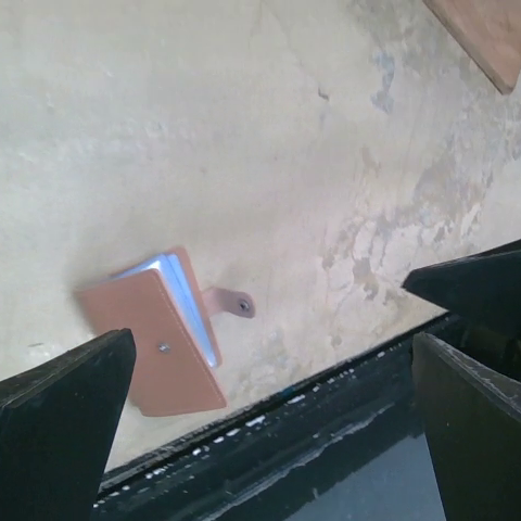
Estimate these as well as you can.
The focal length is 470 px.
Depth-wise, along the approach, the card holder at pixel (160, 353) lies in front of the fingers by 7.7 cm.
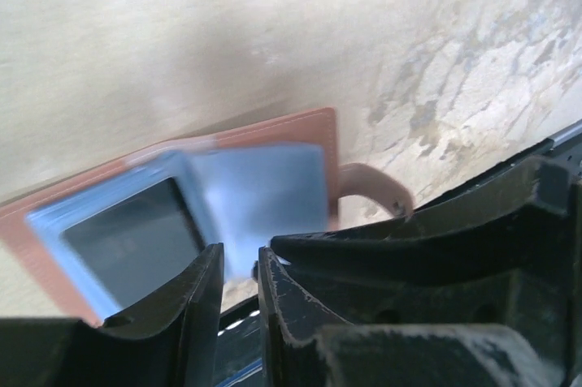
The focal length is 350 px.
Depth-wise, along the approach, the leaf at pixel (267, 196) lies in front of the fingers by 4.5 cm.
